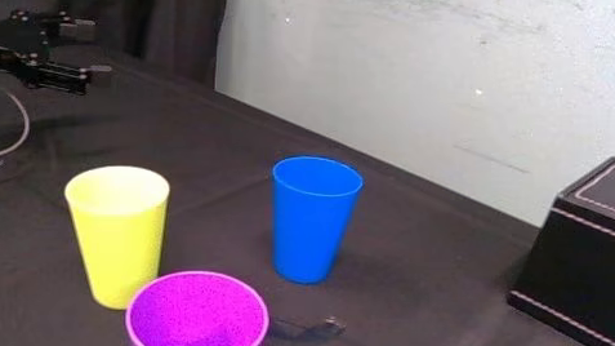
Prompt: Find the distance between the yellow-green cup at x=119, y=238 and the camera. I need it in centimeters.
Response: 30.5

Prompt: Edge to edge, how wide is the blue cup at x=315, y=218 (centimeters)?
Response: 5.4

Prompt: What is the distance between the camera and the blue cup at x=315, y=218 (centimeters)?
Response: 34.9

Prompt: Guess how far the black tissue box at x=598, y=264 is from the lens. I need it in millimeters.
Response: 333

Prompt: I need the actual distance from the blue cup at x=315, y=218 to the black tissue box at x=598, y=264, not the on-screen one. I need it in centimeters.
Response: 18.9

